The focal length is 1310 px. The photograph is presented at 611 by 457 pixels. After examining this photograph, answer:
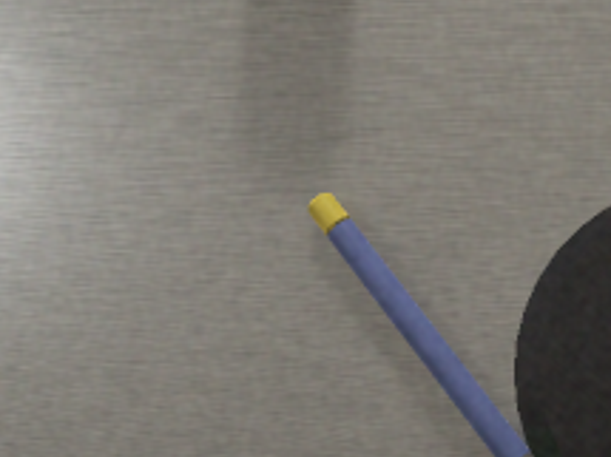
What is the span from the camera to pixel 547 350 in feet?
0.572

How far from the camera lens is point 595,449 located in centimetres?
17.0

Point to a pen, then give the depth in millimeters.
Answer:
(427,344), 309 millimeters

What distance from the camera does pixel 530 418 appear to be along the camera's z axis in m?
0.176

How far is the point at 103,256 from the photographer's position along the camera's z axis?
346 millimetres
